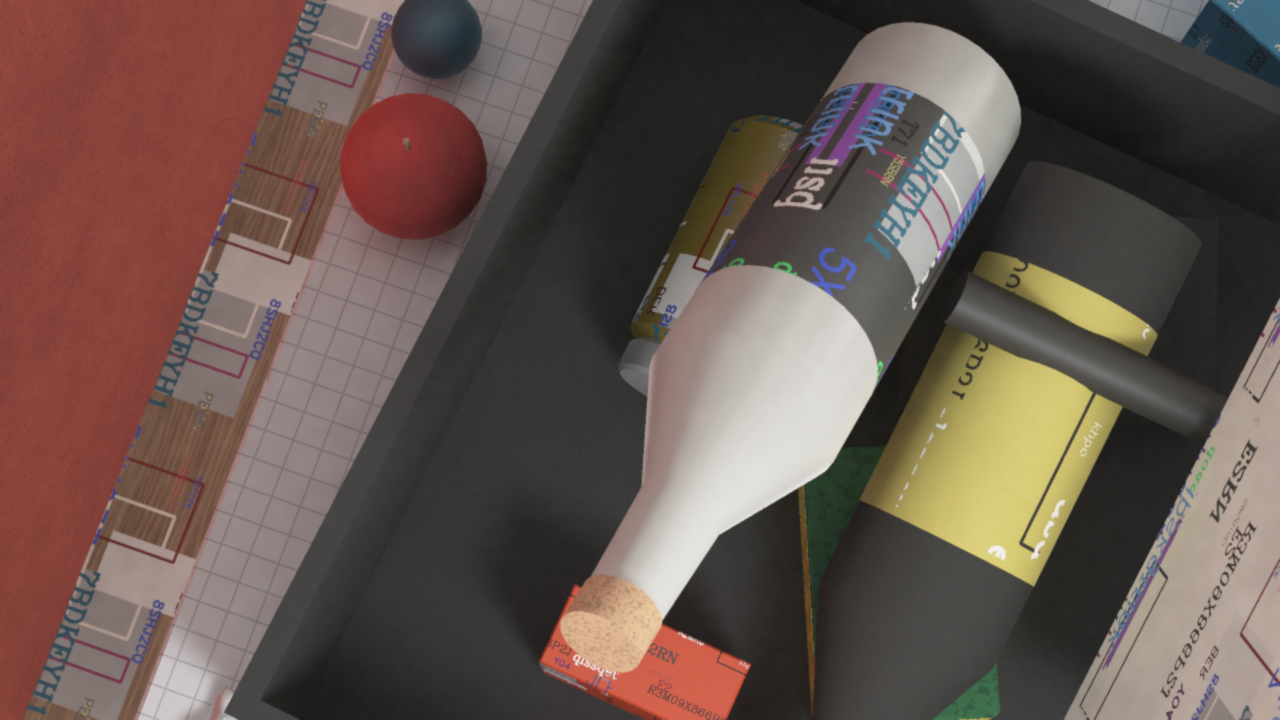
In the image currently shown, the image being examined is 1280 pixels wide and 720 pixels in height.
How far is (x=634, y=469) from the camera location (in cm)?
106.8

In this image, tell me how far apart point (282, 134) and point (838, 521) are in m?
0.887

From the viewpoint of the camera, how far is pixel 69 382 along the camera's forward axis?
1560 millimetres

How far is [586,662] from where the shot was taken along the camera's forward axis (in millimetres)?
990

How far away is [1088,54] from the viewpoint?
3.320 feet

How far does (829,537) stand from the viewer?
102.4 cm

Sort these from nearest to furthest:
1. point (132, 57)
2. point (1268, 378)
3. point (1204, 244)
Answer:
point (1268, 378), point (1204, 244), point (132, 57)

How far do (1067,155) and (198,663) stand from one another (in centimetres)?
43.8

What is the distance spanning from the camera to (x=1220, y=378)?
1.077m

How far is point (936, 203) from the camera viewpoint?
0.941 metres

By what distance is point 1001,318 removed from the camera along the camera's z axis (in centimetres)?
93.6

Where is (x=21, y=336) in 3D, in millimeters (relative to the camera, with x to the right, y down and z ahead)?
(-357, -14, 1433)

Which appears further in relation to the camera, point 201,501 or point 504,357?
point 201,501

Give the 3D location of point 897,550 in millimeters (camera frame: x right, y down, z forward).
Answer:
(98, 73, 948)

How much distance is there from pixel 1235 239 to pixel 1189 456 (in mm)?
100

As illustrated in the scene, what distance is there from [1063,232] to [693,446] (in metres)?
0.186

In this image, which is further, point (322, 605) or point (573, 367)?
point (573, 367)
